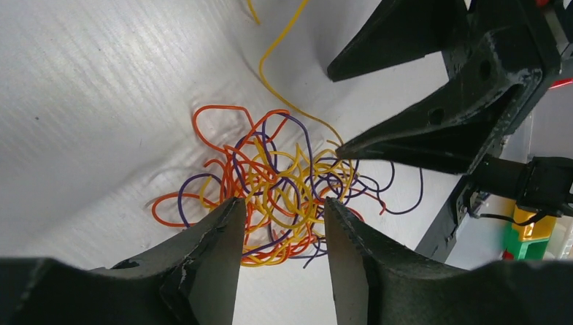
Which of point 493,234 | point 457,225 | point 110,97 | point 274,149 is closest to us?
point 110,97

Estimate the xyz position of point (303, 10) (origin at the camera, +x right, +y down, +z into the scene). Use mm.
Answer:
(11, -105, 216)

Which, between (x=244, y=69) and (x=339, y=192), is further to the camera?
(x=339, y=192)

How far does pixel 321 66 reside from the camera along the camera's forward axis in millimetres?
240

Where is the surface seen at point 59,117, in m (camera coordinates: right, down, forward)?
(-0.103, -0.020, 0.140)

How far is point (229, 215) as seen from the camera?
114 mm

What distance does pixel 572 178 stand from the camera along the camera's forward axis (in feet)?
1.449

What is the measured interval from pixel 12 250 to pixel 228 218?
10.9 centimetres

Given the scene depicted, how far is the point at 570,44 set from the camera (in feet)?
0.389

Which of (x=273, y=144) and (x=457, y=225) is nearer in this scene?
(x=273, y=144)

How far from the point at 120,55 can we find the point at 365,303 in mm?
151

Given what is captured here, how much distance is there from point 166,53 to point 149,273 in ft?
0.442

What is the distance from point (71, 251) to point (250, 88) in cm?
13.4

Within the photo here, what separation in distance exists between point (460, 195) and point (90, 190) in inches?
20.56

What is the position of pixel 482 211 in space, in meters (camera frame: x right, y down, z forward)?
(0.401, 0.099, 0.635)

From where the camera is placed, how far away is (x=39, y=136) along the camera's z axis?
5.39 inches

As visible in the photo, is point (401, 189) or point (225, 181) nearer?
point (225, 181)

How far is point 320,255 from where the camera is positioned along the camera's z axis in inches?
11.53

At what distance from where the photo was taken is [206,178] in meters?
0.197

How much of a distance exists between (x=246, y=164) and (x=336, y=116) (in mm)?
96

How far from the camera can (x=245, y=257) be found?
0.231 meters

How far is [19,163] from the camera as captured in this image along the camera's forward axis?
5.29 inches

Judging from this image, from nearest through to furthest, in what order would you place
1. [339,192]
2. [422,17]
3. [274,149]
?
[422,17] → [274,149] → [339,192]
